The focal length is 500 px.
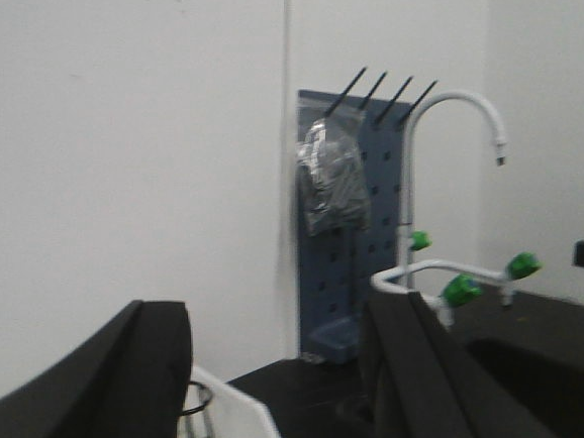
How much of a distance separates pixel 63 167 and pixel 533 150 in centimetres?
124.7

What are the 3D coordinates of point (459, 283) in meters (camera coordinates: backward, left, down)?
(-0.810, -0.265, 0.102)

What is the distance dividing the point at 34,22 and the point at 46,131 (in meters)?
0.140

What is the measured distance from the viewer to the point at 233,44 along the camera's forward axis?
867mm

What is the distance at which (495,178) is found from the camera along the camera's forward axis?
1522 mm

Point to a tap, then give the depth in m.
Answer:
(457, 96), 0.929 m

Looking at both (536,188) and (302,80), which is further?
(536,188)

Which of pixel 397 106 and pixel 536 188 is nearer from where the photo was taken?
pixel 397 106

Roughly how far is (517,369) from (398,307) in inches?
46.16

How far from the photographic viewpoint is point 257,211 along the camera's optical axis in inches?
37.84

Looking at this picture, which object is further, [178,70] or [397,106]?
[397,106]

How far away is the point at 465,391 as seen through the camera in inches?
3.32

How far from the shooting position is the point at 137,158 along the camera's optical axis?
0.769 metres

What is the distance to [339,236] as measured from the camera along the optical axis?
1.055 metres

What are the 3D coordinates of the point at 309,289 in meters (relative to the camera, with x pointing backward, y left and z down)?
(-1.017, -0.035, 0.142)

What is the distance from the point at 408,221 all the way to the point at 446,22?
2.022 ft

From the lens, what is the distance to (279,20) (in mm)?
927

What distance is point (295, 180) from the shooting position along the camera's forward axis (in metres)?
0.959
